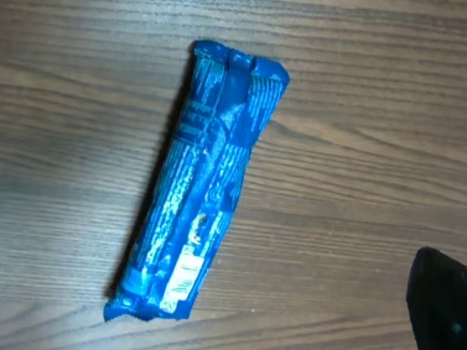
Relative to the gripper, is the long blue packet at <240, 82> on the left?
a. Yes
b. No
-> b
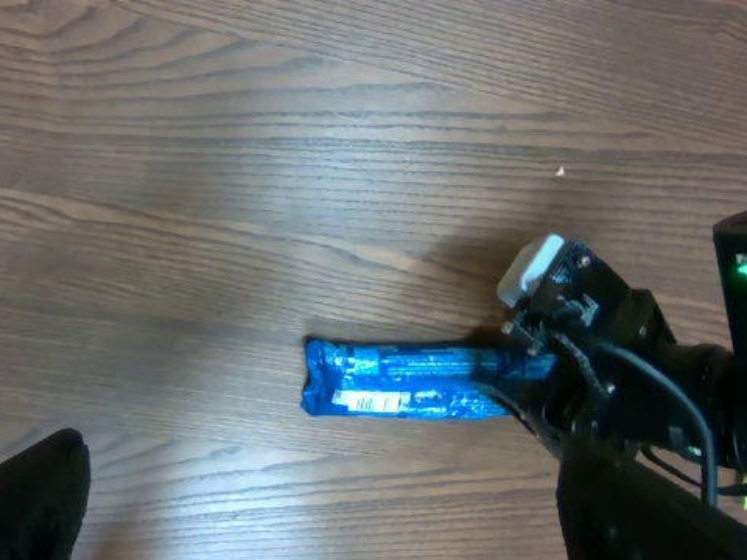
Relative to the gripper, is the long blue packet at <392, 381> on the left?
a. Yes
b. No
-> b
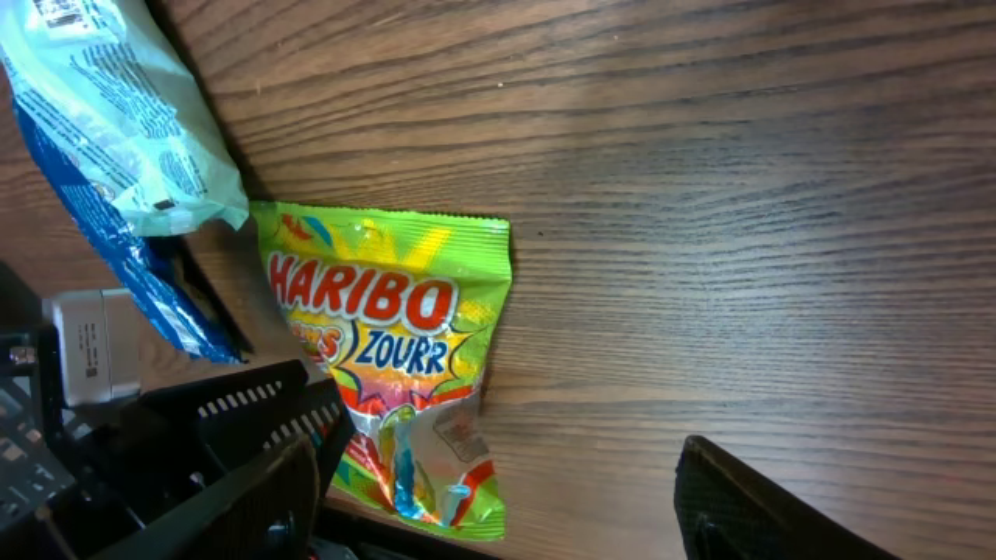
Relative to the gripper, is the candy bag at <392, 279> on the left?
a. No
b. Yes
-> b
